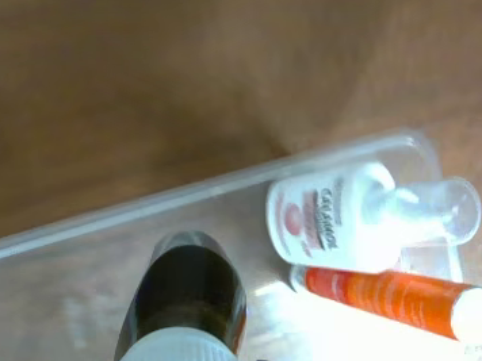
true width of the white bottle located at x=347, y=218: 6 centimetres.
the orange tube located at x=448, y=308 observed depth: 20 centimetres.
depth of the white bottle located at x=347, y=218: 23 centimetres.
